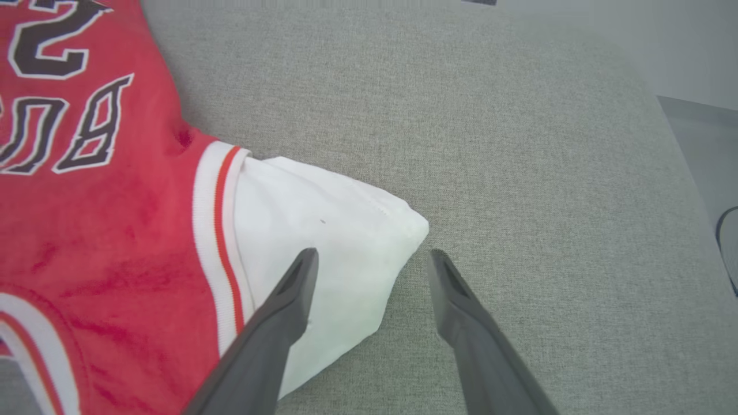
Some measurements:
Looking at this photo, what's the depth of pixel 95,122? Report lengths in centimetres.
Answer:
15.3 centimetres
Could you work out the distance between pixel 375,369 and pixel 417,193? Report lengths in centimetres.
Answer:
10.3 centimetres
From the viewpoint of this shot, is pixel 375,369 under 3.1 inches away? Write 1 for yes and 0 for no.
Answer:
0
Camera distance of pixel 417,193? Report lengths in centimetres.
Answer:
17.8 centimetres
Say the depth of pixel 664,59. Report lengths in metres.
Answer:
0.547 metres
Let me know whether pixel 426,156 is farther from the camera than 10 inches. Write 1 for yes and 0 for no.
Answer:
0
